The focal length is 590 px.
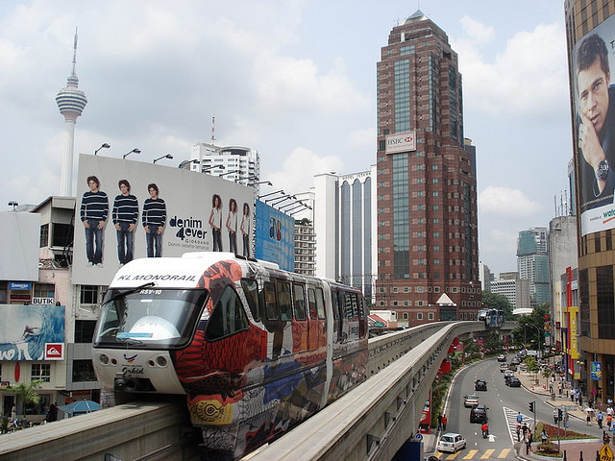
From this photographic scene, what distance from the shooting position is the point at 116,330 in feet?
33.6

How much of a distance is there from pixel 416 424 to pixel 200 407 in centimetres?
1648

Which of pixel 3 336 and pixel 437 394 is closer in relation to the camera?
pixel 3 336

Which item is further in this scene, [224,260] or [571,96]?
[571,96]

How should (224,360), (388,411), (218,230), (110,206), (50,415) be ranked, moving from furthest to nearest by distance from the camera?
(218,230) → (110,206) → (50,415) → (388,411) → (224,360)

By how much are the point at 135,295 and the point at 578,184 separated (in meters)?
57.9

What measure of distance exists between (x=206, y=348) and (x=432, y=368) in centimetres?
3052

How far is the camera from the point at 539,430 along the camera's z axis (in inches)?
1719

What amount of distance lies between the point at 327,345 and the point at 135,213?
1286 inches

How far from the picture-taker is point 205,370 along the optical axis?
976 centimetres

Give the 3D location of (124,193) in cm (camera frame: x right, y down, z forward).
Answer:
(-1414, -286, 4572)

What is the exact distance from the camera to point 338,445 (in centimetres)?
950

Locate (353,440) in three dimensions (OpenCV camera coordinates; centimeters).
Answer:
(83, 380, 1071)

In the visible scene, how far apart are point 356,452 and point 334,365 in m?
6.97

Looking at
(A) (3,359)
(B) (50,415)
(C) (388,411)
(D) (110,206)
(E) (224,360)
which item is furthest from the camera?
(D) (110,206)

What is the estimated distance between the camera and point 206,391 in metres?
9.90

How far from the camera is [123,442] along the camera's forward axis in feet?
27.6

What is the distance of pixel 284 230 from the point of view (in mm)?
67812

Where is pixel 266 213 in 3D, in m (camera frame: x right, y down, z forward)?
(-4.28, -1.76, 62.03)

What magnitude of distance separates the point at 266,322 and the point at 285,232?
184 feet

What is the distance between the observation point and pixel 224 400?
10.1m

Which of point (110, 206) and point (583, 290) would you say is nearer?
point (110, 206)

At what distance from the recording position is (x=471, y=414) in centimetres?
5066
